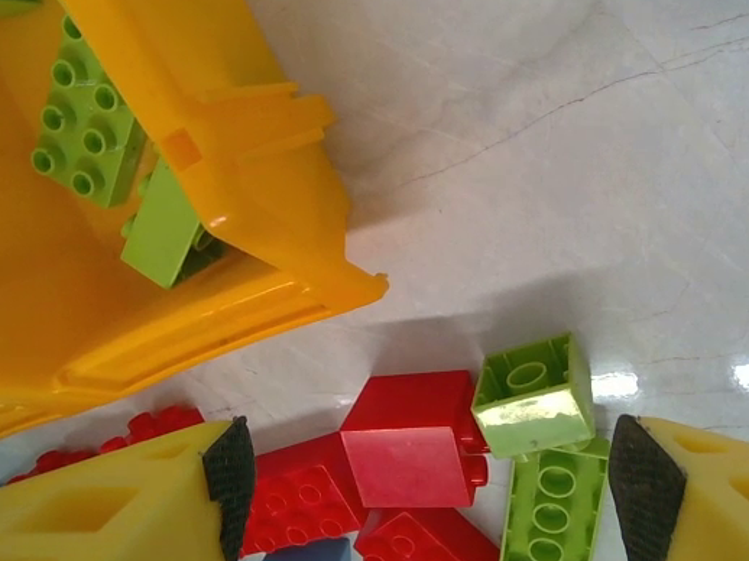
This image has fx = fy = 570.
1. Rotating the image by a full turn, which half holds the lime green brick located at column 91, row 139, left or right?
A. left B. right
A
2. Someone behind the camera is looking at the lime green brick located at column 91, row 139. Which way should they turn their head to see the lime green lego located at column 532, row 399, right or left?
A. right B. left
A
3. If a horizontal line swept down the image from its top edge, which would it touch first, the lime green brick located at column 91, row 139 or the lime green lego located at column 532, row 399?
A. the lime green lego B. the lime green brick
B
